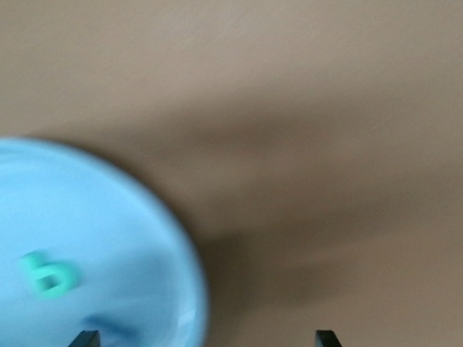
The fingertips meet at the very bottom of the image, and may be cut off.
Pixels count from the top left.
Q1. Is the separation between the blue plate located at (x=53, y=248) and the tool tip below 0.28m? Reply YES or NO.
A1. YES

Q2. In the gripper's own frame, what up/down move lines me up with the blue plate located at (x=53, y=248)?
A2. up by 0.030m

